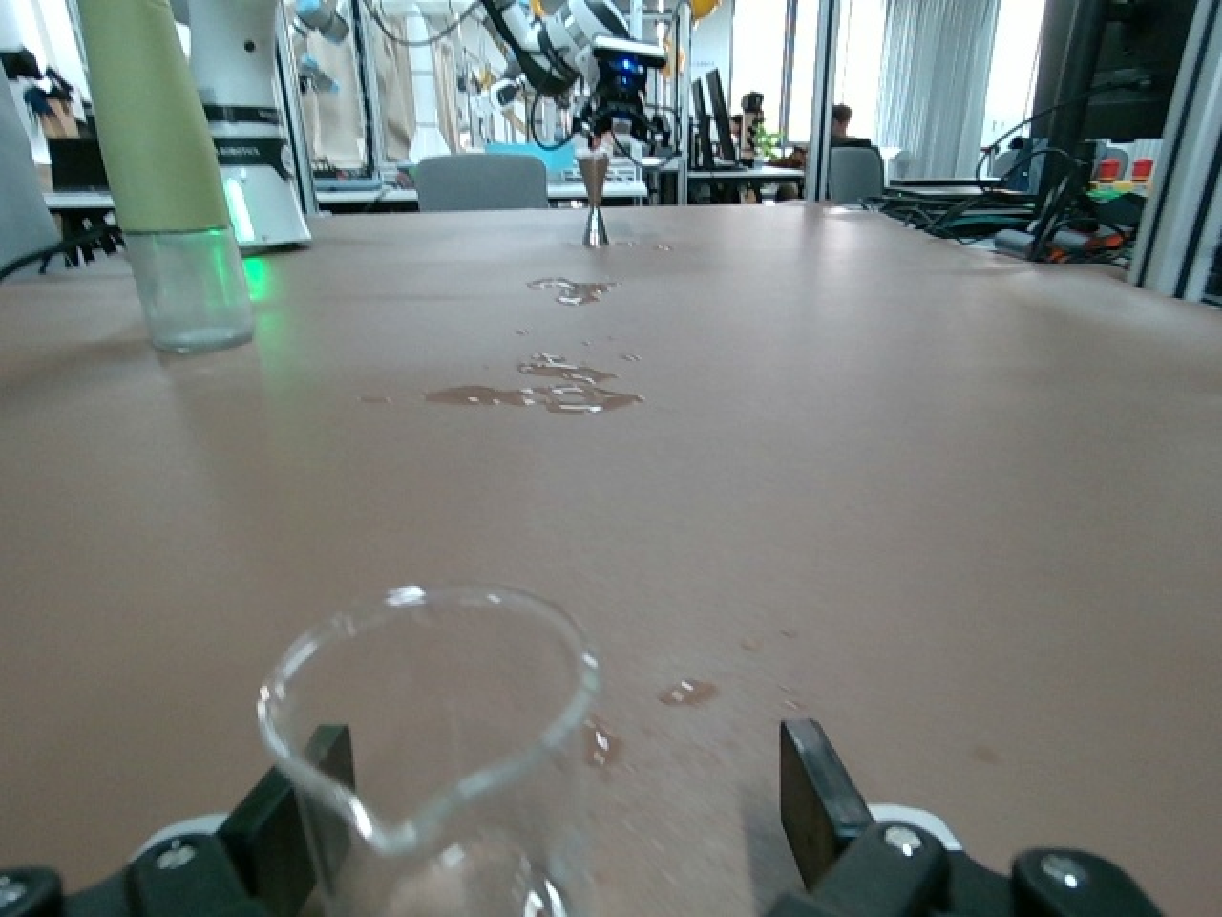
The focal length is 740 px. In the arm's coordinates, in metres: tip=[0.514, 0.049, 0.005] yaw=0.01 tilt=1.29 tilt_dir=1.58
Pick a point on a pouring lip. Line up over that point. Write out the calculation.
Pouring lip: pixel (396, 839)
Where the gripper would land: (568, 780)
Gap right in the image ≈ -0.034 m
Gap up in the image ≈ -0.019 m
Image right, in the arm's axes = (cos(yaw), sin(yaw)) = (cos(0.01), sin(0.01)) = (1.000, 0.010)
Image up, in the arm's axes = (-sin(yaw), cos(yaw)) = (-0.010, 1.000)
Move = gap right × image right + gap up × image up = -0.034 × (1.000, 0.010) + (-0.019) × (-0.010, 1.000) = (-0.034, -0.019) m
New position = tip + move = (0.514, 0.049) + (-0.034, -0.019) = (0.480, 0.030) m
Length of the move = √((-0.034)² + (-0.019)²) = 0.039 m
Lined up before the move (within 0.02 m)? 0.039 ≥ 0.02, so no
